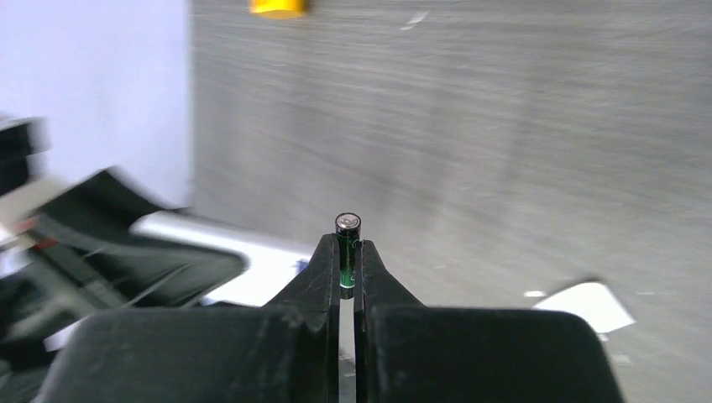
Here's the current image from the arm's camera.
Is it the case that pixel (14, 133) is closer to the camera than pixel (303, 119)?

yep

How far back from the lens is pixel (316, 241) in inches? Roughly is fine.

~18 inches

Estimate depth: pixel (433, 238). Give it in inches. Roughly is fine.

~13 inches

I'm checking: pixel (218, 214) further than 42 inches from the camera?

nope

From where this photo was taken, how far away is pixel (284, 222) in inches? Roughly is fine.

~19 inches

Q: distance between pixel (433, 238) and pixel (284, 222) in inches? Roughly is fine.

~9 inches

